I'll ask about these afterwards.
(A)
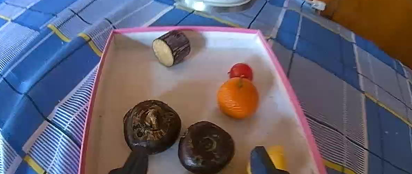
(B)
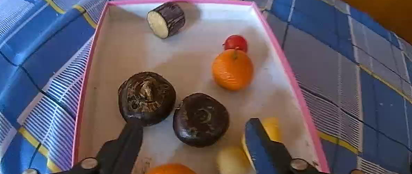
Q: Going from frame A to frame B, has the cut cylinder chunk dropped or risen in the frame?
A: risen
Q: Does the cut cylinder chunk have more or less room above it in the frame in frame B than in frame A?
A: less
